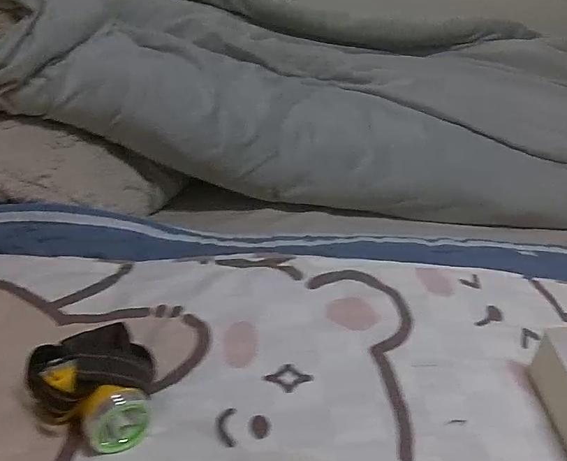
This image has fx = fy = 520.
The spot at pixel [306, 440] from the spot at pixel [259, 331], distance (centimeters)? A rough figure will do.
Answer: 12 centimeters
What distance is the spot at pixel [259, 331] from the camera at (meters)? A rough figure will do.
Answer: 0.44 meters
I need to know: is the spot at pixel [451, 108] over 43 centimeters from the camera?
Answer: yep
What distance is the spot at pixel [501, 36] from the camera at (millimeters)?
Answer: 1023 millimeters
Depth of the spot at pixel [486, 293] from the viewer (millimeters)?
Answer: 506 millimeters
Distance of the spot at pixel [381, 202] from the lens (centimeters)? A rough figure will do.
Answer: 69 centimeters
